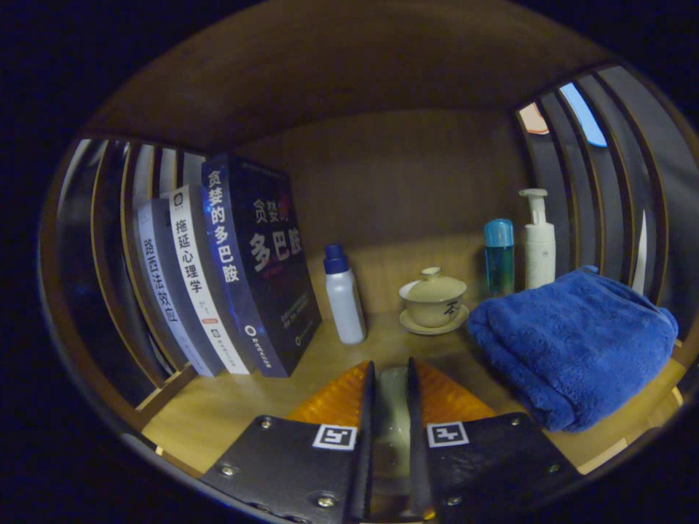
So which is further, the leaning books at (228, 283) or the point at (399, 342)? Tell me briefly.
It would be the point at (399, 342).
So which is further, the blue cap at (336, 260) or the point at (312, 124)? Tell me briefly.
It would be the point at (312, 124).
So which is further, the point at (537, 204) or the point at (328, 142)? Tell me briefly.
It would be the point at (328, 142).
